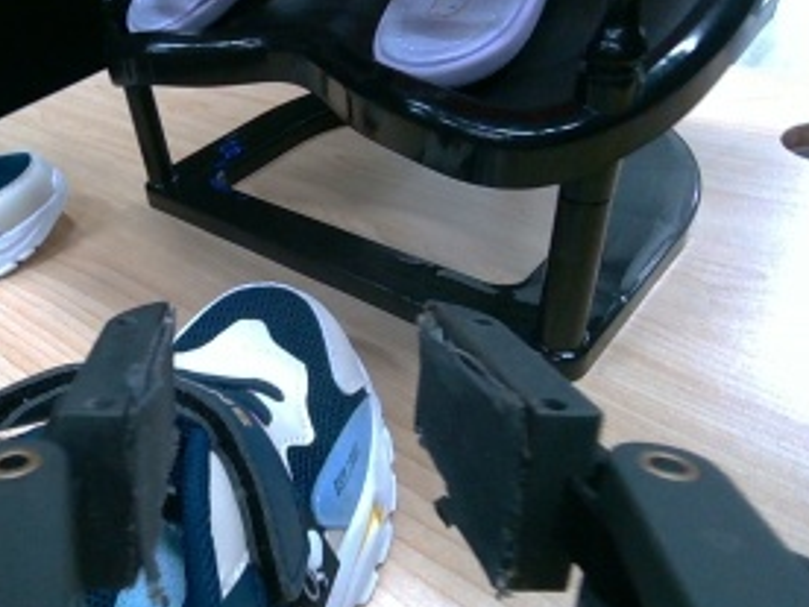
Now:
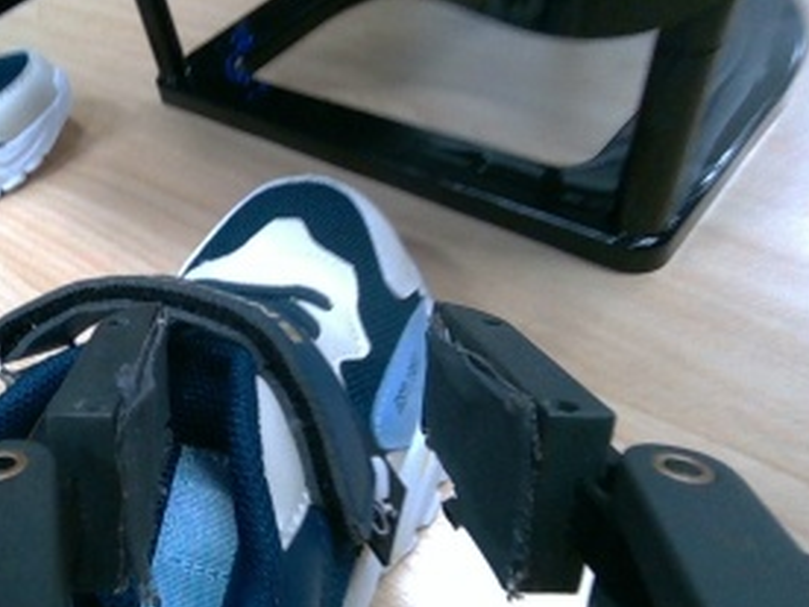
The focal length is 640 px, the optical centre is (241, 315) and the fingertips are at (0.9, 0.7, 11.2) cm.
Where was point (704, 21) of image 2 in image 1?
[594, 180]
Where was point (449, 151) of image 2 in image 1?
[403, 264]
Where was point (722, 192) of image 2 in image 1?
[632, 315]
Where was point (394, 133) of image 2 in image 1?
[355, 246]
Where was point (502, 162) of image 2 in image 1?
[448, 278]
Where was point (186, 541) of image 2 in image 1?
[141, 601]
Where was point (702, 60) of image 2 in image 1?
[596, 209]
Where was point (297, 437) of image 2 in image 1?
[241, 505]
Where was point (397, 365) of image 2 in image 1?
[338, 452]
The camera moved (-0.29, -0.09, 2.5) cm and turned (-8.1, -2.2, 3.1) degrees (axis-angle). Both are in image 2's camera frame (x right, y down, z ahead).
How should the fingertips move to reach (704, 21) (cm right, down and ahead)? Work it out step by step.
Match in image 1: (594, 180)
Lens distortion: small
Without the rotation = (594, 180) rotated by (8.1, 2.2, -3.1) degrees = (632, 56)
Shift in x = 632 − 704 = -72 px
Pixels from centre = 632 − 241 = 391 px
Depth = (focal length × move right − pixels from centre × move ahead) / shift = (640 × (-0.29) − 391 × 2.5) / (-72) = (-185.6 − 977.5) / (-72) = -1163.1 / (-72) = 16.2 cm
Right of the camera ≈ 11.9 cm
Down from the camera ≈ -7.5 cm
From the fingertips = (right, down, depth) − fingertips = (11.9, -7.5, 16.2) − (0.9, 0.7, 11.2) = (11.0, -8.2, 5.0) cm
Between the fingers? no
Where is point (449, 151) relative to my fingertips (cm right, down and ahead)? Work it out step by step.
Match in image 1: (403, 264)
Lens distortion: small, but the parallax is too slight for a reliable depth
Estimated depth ≈ 26.0 cm
Right of the camera = (x − centre x) × depth / focal length = (449 − 241) × 26.0 / 640 = 8.4 cm
Down from the camera = (y − centre y) × depth / focal length = (151 − 315) × 26.0 / 640 = -6.7 cm
From the fingertips = (right, down, depth) − fingertips = (8.4, -6.7, 26.0) − (0.9, 0.7, 11.2) = (7.5, -7.4, 14.8) cm
Between the fingers? no
